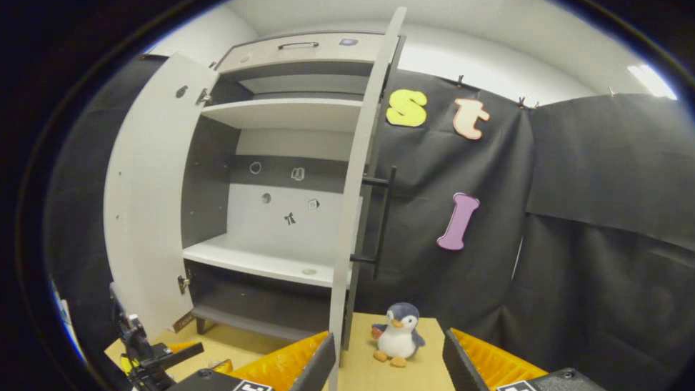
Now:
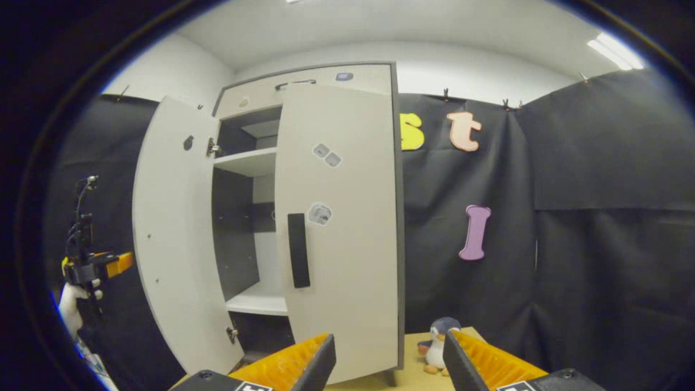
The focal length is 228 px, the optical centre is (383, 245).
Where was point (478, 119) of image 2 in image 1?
[488, 110]
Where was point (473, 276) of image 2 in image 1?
[448, 267]
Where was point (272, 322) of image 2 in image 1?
[227, 277]
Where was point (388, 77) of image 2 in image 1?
[393, 47]
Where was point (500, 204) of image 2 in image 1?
[491, 198]
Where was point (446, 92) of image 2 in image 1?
[460, 78]
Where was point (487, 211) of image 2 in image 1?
[476, 202]
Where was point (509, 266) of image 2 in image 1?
[486, 264]
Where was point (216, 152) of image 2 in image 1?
[206, 101]
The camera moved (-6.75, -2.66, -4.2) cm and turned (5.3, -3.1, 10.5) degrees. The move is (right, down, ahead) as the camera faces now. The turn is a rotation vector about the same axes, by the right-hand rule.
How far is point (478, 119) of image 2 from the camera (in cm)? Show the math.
Match in image 1: (488, 110)
Lens distortion: too large to triangulate
Depth by eye ≈ 97.2 cm
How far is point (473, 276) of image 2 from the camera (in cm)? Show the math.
Match in image 1: (448, 267)
Lens distortion: small
With the camera's turn undone = (448, 267) rotated by (-5.3, 3.1, -10.5) degrees = (467, 275)
Shift in x = 467 - 473 = -6 px, too small to triangulate
Depth by eye ≈ 109.2 cm
